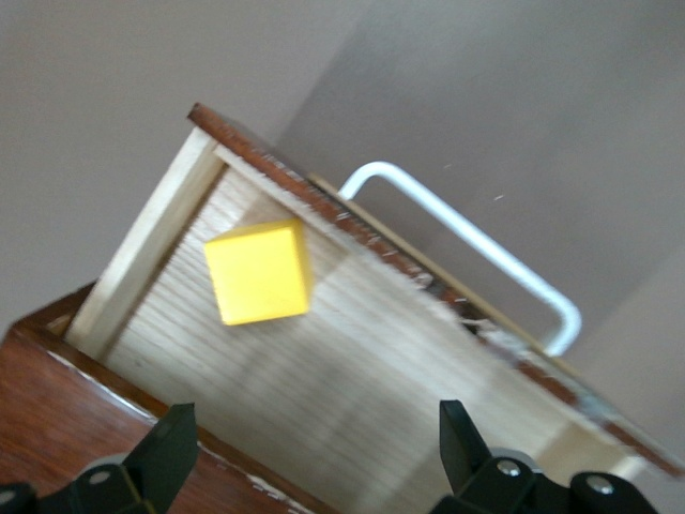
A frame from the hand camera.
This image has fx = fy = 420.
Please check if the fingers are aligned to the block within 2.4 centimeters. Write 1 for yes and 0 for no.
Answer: 0
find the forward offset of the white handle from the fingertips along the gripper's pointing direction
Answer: 8.2 centimeters.
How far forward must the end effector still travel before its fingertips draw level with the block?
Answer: 6.3 centimeters.
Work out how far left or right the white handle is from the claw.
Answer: Right 4.1 centimeters.
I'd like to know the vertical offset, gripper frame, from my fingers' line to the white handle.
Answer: Up 9.8 centimeters.
